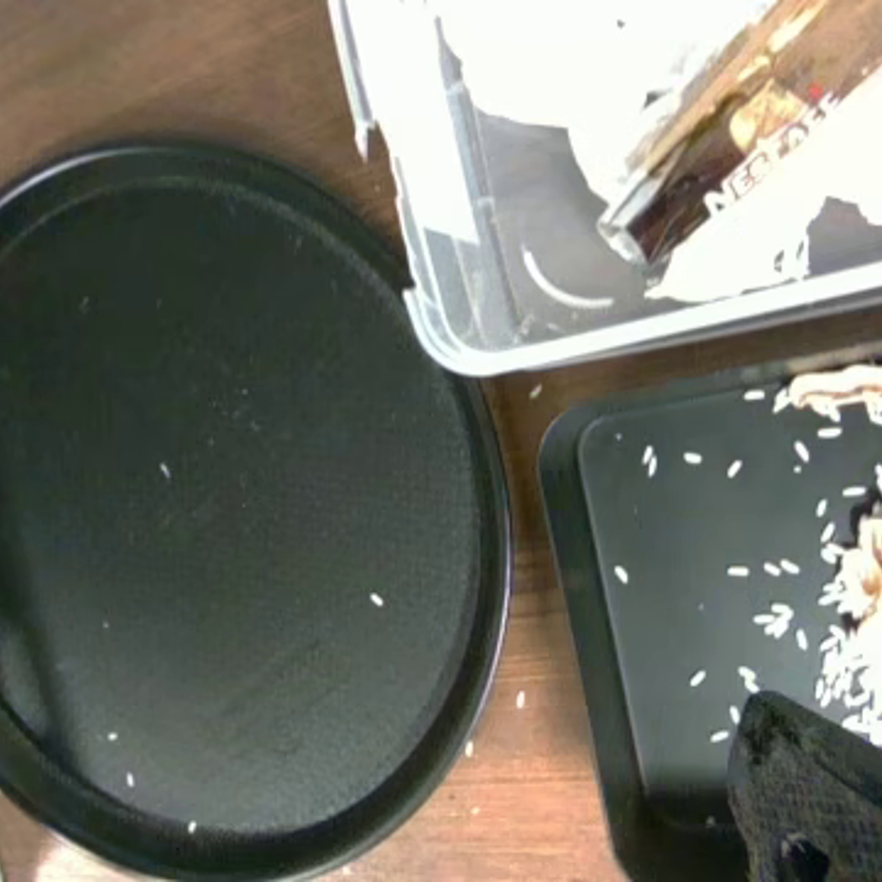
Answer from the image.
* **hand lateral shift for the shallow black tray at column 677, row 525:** right: 0.124 meters
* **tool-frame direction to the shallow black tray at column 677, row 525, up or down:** down
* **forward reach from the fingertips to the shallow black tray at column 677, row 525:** 0.190 meters
